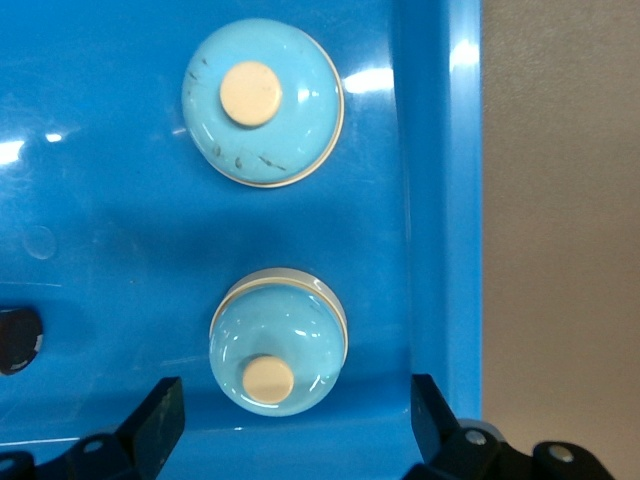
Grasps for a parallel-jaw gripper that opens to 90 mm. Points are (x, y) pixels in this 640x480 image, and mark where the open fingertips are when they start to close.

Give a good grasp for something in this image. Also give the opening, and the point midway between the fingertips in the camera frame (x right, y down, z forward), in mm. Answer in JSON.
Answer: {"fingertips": [[211, 192], [330, 19]], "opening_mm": 82, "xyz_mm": [-22, -53, 154]}

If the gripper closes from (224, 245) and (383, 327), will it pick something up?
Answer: No

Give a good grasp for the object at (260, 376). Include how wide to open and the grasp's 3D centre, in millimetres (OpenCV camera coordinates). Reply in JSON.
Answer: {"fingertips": [[187, 313], [365, 351]], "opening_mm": 83, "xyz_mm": [-20, 42, 177]}

